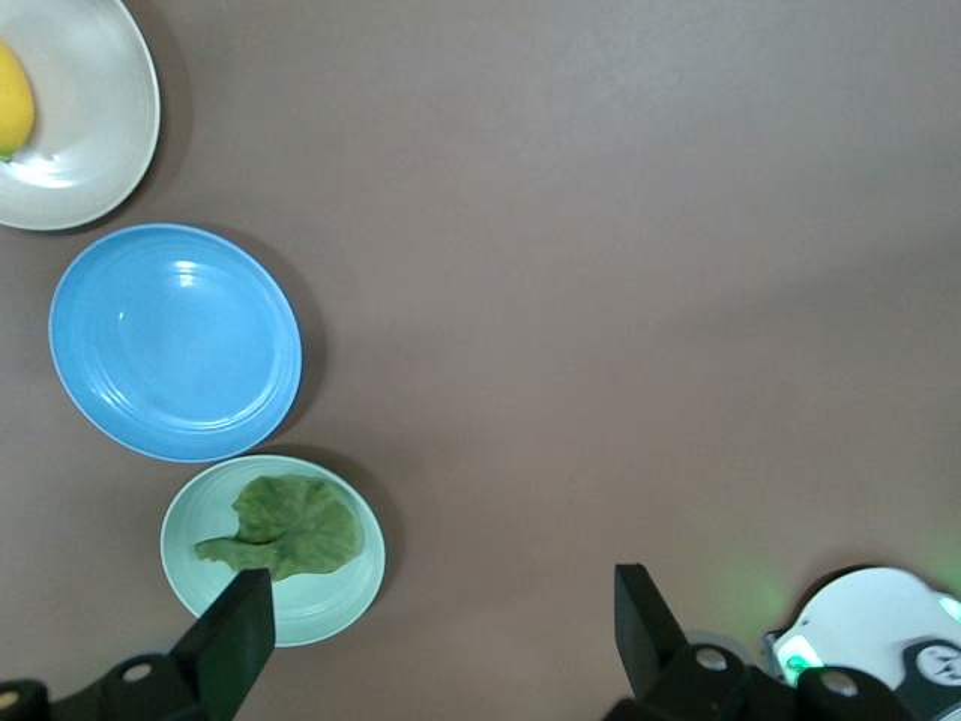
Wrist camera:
Should the gripper move right or left so that it ends up closer to the dark green lettuce? Left.
which direction should the gripper slide sideways so it gets farther from the mint plate at (362, 577)? Right.
in the photo, which way should the gripper shift sideways to get out of the way of the empty blue plate at (174, 340)? Right.
vertically in the picture, does the empty blue plate at (174, 340) go down or up to reach the mint plate at (362, 577)? Down.
Is a 0.49 m forward movement of the gripper going to overshoot the empty blue plate at (174, 340) with the fingertips? Return a boolean. True
For the empty blue plate at (174, 340) to reach the dark green lettuce, which vertical direction in the image does it need to move? Down.
